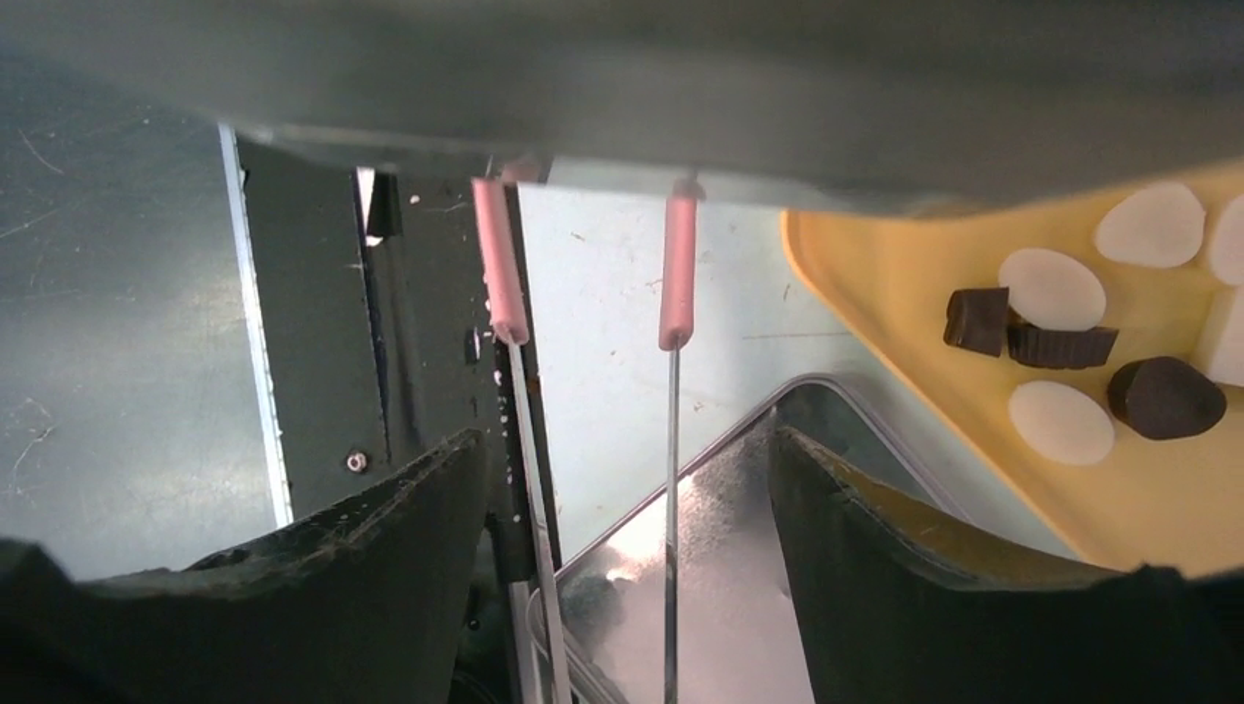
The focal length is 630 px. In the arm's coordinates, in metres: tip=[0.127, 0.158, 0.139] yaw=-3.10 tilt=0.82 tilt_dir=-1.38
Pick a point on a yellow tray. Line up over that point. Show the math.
Yellow tray: at (1137, 509)
Spot straight below the gripper: (678, 368)
Gap right in the picture: about 0.188 m
Gap up in the picture: about -0.057 m
Picture right, in the arm's axes = (cos(yaw), sin(yaw)) = (cos(-3.10), sin(-3.10)) = (-0.999, -0.042)
Picture up, in the arm's axes = (-sin(yaw), cos(yaw)) = (0.042, -0.999)
Move = gap right * picture right + gap up * picture up = 0.188 * (-0.999, -0.042) + (-0.057) * (0.042, -0.999) = (-0.190, 0.049) m
Goal = tip + move = (0.127, 0.158) + (-0.190, 0.049) = (-0.063, 0.207) m
Distance to move = sqrt((-0.190)^2 + 0.049^2) = 0.196 m
Lined up before moving (within 0.02 m)? 0.196 >= 0.02, so no
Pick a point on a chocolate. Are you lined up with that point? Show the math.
Chocolate: at (1168, 402)
Spot straight below the gripper: (678, 368)
Gap right in the picture: about 0.185 m
Gap up in the picture: about -0.010 m
Picture right, in the arm's axes = (cos(yaw), sin(yaw)) = (cos(-3.10), sin(-3.10)) = (-0.999, -0.042)
Picture up, in the arm's axes = (-sin(yaw), cos(yaw)) = (0.042, -0.999)
Move = gap right * picture right + gap up * picture up = 0.185 * (-0.999, -0.042) + (-0.010) * (0.042, -0.999) = (-0.185, 0.002) m
Goal = tip + move = (0.127, 0.158) + (-0.185, 0.002) = (-0.058, 0.160) m
Distance to move = sqrt((-0.185)^2 + 0.002^2) = 0.185 m
Lined up (within 0.02 m)? 0.185 >= 0.02, so no
